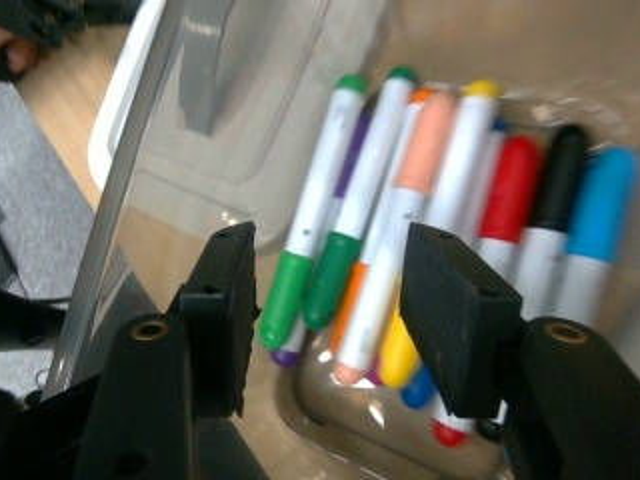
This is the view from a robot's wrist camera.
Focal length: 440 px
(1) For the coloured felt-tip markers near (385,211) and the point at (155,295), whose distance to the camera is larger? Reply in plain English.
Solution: Of the coloured felt-tip markers near (385,211) and the point at (155,295), the more distant from the viewpoint is the point at (155,295).
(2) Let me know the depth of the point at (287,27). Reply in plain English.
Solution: In camera coordinates, the point at (287,27) has a depth of 25.1 centimeters.
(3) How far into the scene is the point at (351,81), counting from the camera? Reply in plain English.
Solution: The depth of the point at (351,81) is 20.7 centimeters.
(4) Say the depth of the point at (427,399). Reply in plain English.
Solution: The point at (427,399) appears at a camera distance of 19.4 centimeters.
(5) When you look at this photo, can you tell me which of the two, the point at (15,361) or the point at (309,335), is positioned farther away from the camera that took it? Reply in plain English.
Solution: Of the point at (15,361) and the point at (309,335), the camera is farther from the point at (15,361).
